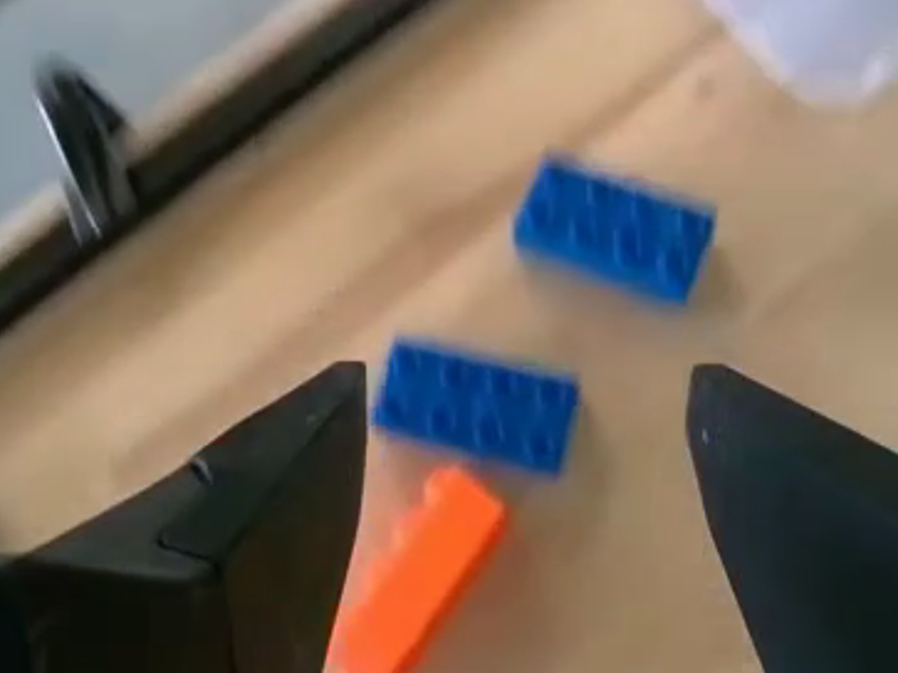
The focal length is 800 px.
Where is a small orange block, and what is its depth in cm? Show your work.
Location: (424, 577)
Endpoints: (378, 556), (452, 606)
Size in the image = √((452 - 378)² + (606 - 556)²) = 89 px
Actual size ≈ 2.7 cm
Distance = focal length · actual size / size in the image = 800 · 2.7 / 89 = 24.3 cm
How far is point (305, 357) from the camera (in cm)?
28.9
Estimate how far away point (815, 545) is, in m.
0.076
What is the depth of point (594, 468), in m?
0.261
